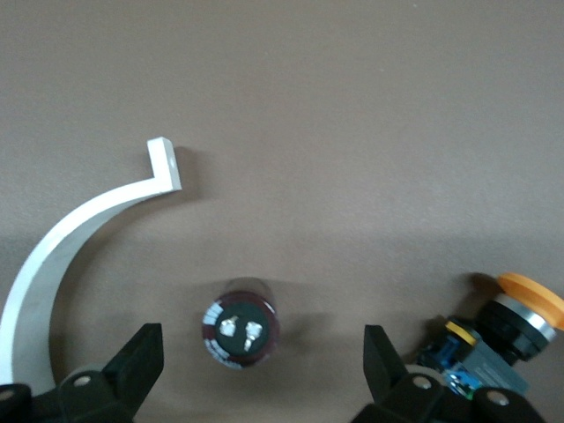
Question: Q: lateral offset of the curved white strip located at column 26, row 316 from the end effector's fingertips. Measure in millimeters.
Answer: Looks like 104 mm left.

